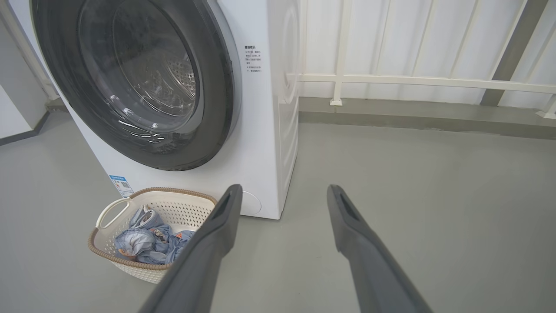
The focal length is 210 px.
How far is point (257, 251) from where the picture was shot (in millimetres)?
586

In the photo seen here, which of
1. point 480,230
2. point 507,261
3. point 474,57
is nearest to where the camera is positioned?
point 507,261

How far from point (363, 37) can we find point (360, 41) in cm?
2.4

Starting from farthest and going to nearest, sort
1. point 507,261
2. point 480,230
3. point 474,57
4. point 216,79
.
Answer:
point 474,57 → point 480,230 → point 507,261 → point 216,79

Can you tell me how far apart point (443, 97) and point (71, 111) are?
171.2 centimetres

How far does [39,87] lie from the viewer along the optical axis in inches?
58.30

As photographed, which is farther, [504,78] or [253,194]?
[504,78]

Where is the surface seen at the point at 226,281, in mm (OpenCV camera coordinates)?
(-118, 306, 520)

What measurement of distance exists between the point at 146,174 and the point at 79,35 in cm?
38.3

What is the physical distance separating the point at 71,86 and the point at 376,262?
702mm

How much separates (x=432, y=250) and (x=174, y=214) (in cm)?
73.8

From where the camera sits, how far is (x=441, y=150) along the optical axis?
94.9 cm

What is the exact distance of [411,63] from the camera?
110.5 centimetres

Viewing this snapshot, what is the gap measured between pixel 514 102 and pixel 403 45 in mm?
759

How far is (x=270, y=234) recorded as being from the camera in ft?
2.071

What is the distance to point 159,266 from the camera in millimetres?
418

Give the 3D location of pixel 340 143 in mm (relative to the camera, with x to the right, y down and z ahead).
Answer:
(316, -57, 1046)

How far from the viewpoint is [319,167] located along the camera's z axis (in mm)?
892

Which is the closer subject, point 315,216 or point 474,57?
point 315,216

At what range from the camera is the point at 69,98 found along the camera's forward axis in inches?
20.08

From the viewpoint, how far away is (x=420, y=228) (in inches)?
24.31

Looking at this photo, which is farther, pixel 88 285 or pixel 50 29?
pixel 88 285

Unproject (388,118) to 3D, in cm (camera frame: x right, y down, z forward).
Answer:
(60.7, -20.1, 114.9)
